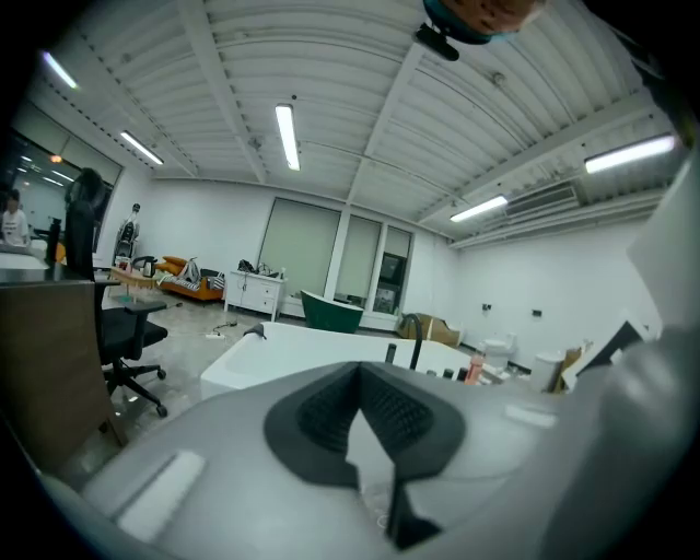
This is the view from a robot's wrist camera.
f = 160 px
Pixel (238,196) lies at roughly 2.9 metres from the camera.
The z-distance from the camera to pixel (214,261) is 2.8 metres.
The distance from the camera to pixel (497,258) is 2.7 metres.
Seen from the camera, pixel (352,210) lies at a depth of 3.4 metres.
